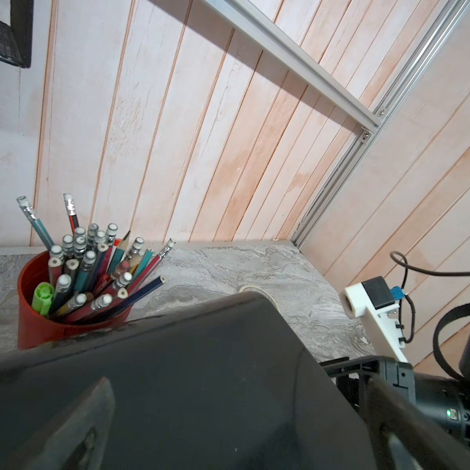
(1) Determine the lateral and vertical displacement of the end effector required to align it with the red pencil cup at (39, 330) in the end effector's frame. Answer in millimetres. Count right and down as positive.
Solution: -153, 61
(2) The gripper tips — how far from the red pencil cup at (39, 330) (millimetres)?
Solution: 188
